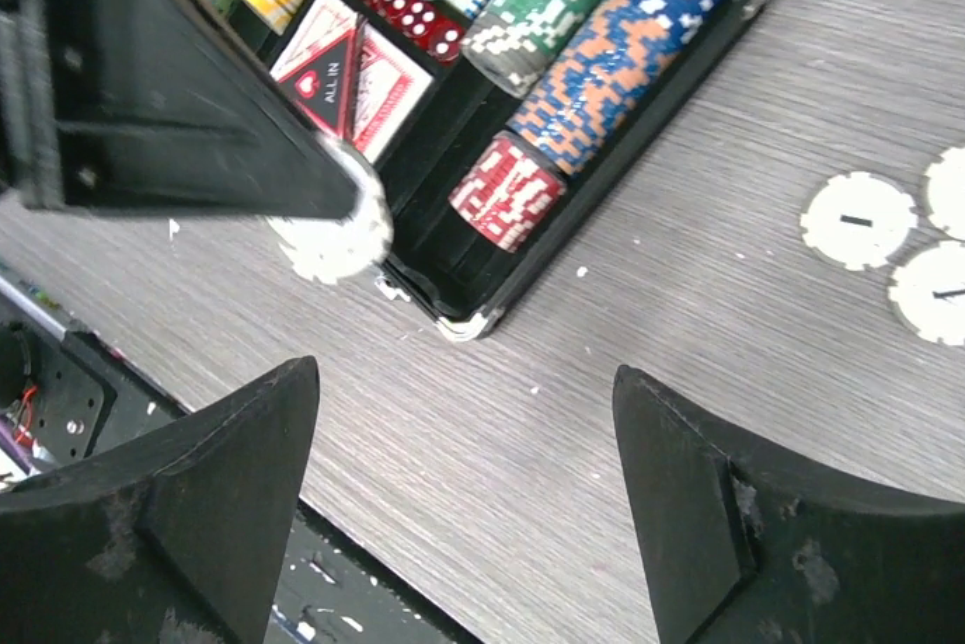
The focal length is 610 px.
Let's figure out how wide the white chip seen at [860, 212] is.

roughly 3.7 centimetres

